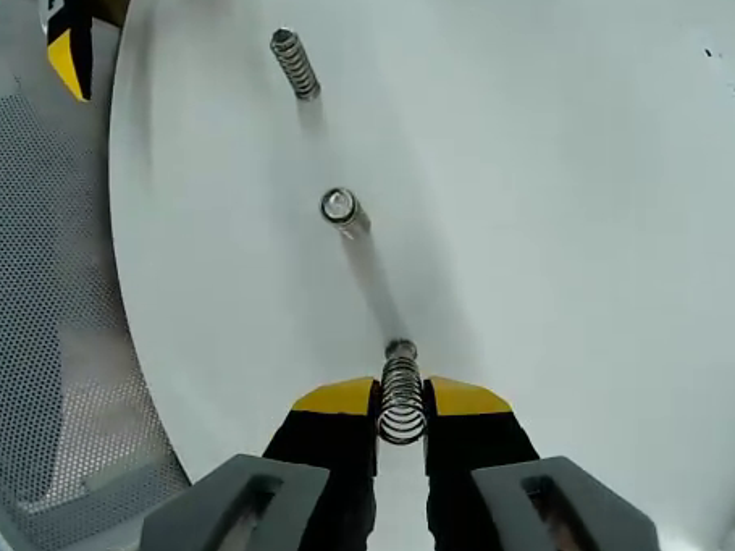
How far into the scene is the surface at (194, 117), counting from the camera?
19.8 centimeters
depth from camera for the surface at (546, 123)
18.1 centimeters
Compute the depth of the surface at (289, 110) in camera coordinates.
19.3 centimeters
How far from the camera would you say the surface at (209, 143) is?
19.7 centimeters
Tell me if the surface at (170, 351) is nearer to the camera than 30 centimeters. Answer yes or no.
Yes
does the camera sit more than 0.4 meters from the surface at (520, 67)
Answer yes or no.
No
